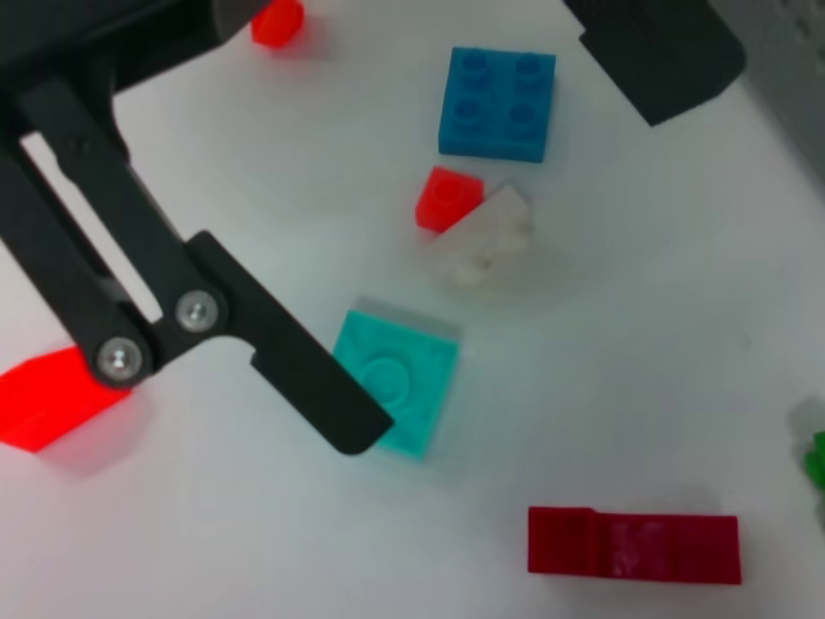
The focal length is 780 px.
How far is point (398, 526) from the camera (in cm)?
20.0
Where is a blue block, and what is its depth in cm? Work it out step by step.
Position in the image: (499, 90)
Opposite edges: (491, 158), (501, 51)
Span in pixels = √((501 − 491)² + (158 − 51)²) = 107 px
Physical span ≈ 3.3 cm
Depth = focal length × physical span ÷ span in pixels = 780 × 3.3 ÷ 107 = 24.1 cm
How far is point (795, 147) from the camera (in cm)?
21.7
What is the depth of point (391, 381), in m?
0.20
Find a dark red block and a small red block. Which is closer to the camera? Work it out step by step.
Dark red block: pixel (574, 540), depth ≈ 18.6 cm
Small red block: pixel (451, 194), depth ≈ 22.0 cm
Depths: 18.6 < 22.0
Closer: dark red block
